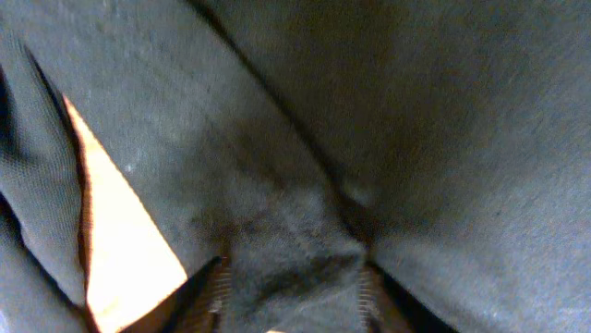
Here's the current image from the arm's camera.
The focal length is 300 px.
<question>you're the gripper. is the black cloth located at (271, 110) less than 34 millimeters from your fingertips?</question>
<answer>No</answer>
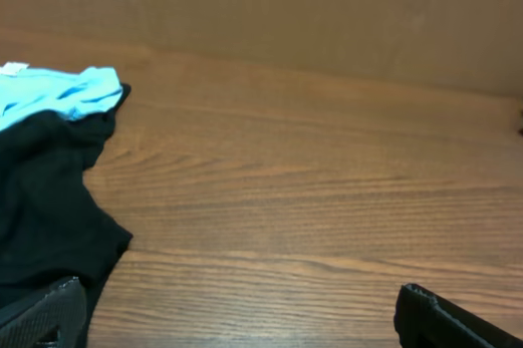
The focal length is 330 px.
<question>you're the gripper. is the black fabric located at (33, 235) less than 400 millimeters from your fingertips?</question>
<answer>Yes</answer>
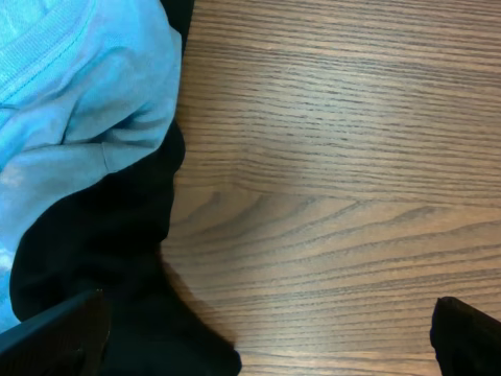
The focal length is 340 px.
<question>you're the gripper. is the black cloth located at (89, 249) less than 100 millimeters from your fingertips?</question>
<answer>No</answer>
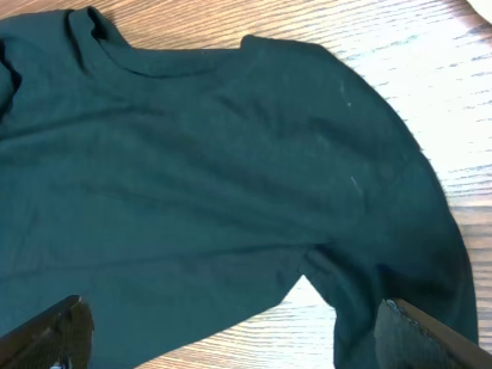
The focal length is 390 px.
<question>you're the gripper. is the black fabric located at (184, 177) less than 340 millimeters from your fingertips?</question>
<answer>Yes</answer>
